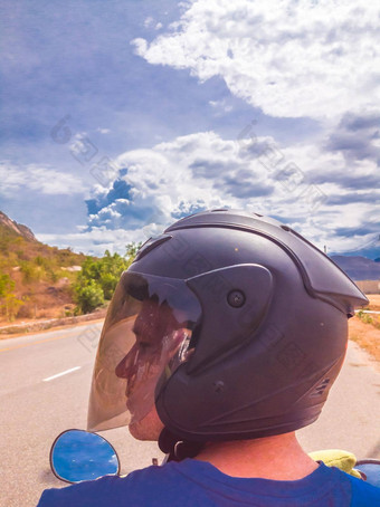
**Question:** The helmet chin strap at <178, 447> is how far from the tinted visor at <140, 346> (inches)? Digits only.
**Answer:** 5.5

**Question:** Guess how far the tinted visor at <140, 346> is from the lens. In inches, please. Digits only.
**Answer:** 44.3

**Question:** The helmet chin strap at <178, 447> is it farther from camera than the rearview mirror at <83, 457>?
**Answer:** no

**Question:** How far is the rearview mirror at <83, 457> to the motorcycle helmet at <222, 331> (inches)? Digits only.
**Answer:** 15.1

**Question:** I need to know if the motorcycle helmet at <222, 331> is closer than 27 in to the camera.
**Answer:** no

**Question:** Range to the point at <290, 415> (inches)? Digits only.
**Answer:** 42.1

